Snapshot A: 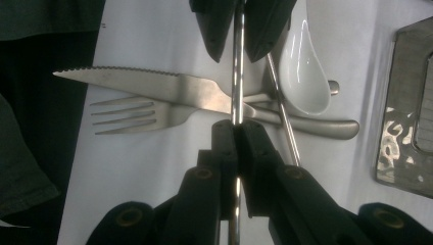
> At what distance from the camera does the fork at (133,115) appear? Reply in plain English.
The range from the camera to the fork at (133,115) is 14.6 cm.
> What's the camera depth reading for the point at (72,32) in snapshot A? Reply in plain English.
Seen from the camera, the point at (72,32) in snapshot A lies at a depth of 17.6 cm.
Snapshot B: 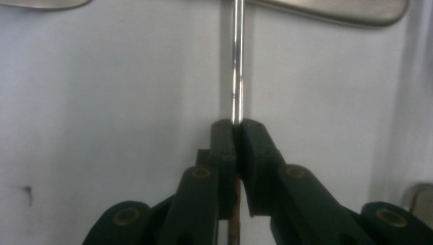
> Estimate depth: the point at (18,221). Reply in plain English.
From the viewpoint of this photo, the point at (18,221) is 10.3 cm away.
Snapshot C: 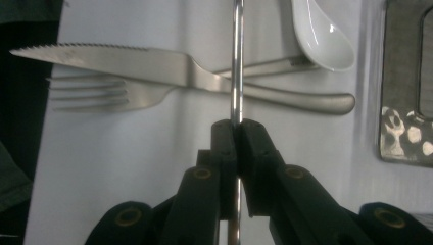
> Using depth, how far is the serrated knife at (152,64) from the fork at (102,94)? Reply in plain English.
The serrated knife at (152,64) and the fork at (102,94) sit about 3.6 cm from each other.
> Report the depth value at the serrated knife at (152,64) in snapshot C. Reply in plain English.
The distance between the lens and the serrated knife at (152,64) in snapshot C is 13.6 cm.
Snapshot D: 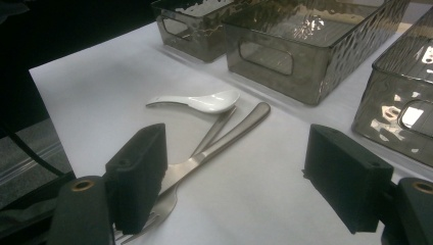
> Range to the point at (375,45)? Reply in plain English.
The camera sees the point at (375,45) at a depth of 31.6 cm.
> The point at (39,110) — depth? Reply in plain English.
Measured from the camera, the point at (39,110) is 109.7 cm away.
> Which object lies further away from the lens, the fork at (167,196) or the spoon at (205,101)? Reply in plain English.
Of the two, the fork at (167,196) and the spoon at (205,101), the farther is the spoon.
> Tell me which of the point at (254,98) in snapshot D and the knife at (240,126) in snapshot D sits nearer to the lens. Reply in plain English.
Of the point at (254,98) in snapshot D and the knife at (240,126) in snapshot D, the camera is closer to the knife at (240,126) in snapshot D.
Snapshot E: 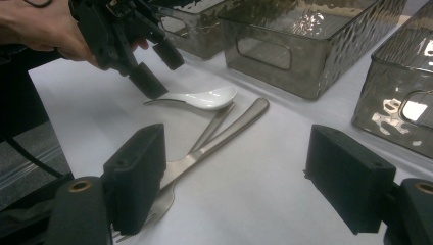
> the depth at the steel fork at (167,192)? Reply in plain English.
Looking through the camera, the steel fork at (167,192) is about 20.1 cm away.
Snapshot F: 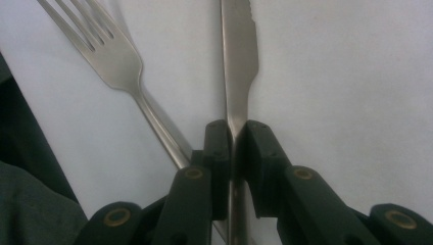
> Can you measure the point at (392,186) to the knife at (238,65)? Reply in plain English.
The vector from the point at (392,186) to the knife at (238,65) has a length of 9.8 cm.
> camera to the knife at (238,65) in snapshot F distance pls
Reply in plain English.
The depth of the knife at (238,65) in snapshot F is 9.7 cm.
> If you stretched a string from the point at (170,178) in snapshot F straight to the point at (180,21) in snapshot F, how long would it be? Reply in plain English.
The 3D distance between the point at (170,178) in snapshot F and the point at (180,21) in snapshot F comes to 8.2 cm.
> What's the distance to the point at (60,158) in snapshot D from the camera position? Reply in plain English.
The estimated depth of the point at (60,158) in snapshot D from the camera is 112.1 cm.
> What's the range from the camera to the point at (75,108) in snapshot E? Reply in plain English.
The z-distance from the camera to the point at (75,108) in snapshot E is 32.9 cm.
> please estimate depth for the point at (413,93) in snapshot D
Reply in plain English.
In camera coordinates, the point at (413,93) in snapshot D has a depth of 16.8 cm.
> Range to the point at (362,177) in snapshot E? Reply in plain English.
The estimated depth of the point at (362,177) in snapshot E from the camera is 6.7 cm.
